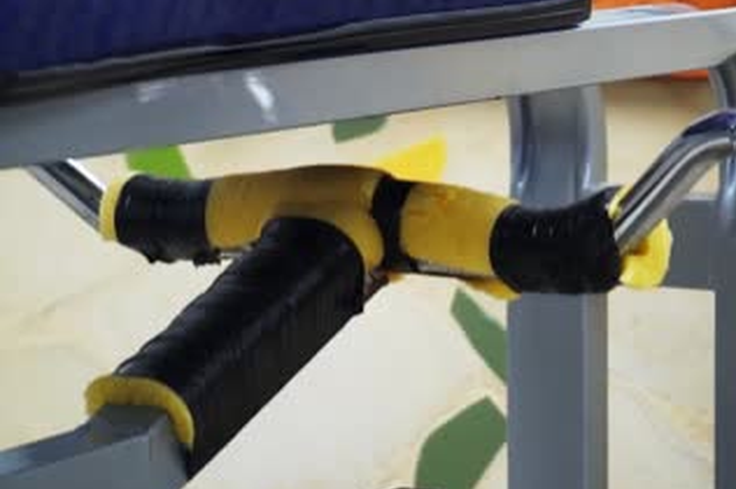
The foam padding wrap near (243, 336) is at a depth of 168.6 cm.
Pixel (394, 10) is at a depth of 160.8 cm.
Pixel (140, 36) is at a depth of 146.5 cm.
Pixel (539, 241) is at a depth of 182.9 cm.
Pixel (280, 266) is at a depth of 175.3 cm.
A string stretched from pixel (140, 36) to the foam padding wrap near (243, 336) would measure 28.0 cm.
